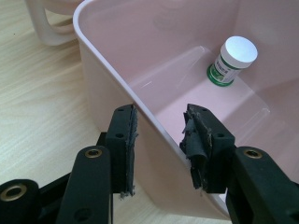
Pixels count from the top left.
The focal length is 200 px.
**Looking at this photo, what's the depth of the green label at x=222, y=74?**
That's 26.5 cm.

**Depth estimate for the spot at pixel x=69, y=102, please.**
22.7 cm or so.

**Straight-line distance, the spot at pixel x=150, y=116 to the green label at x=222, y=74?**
It's about 20.9 cm.

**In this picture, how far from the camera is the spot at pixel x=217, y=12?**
The camera is 25.3 cm from the spot at pixel x=217, y=12.

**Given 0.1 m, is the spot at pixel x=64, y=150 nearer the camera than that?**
No.

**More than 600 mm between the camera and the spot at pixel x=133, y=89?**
No.

